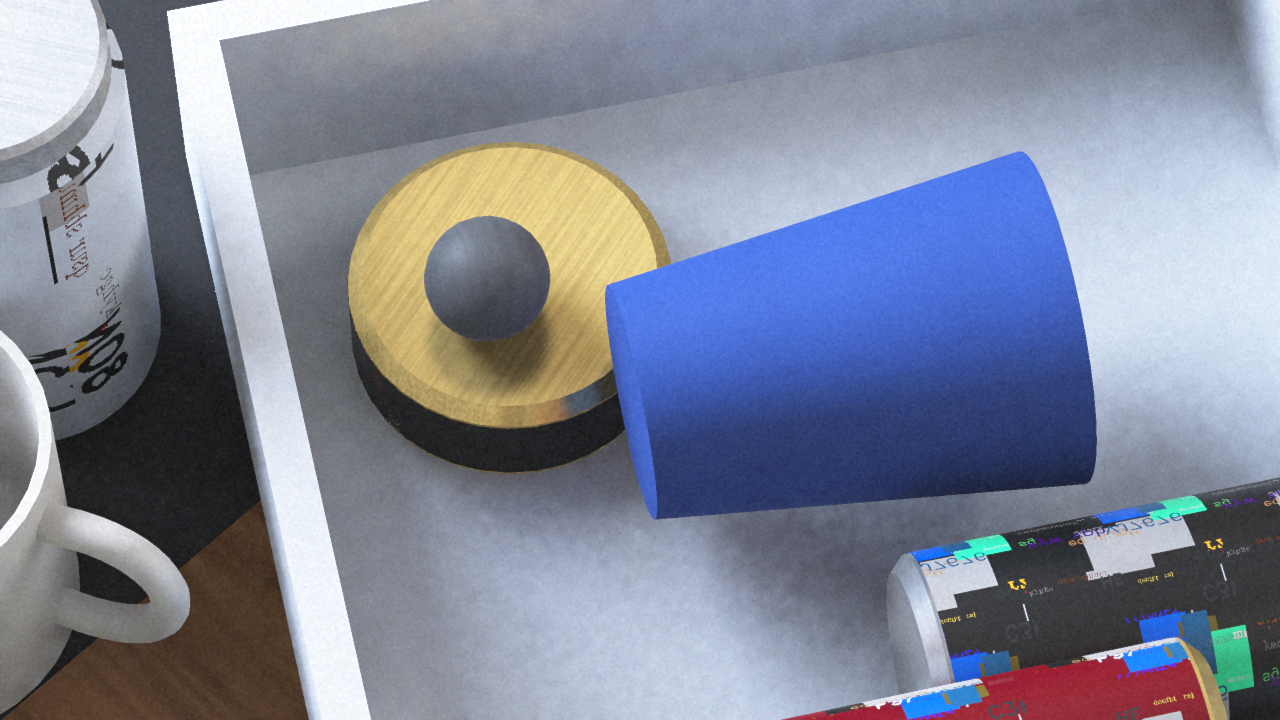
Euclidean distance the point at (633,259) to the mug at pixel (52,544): 0.18 meters
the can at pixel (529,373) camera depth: 1.40 meters
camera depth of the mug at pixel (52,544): 1.35 meters
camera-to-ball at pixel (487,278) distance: 1.38 meters
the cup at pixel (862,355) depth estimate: 1.34 meters
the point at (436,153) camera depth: 1.47 meters
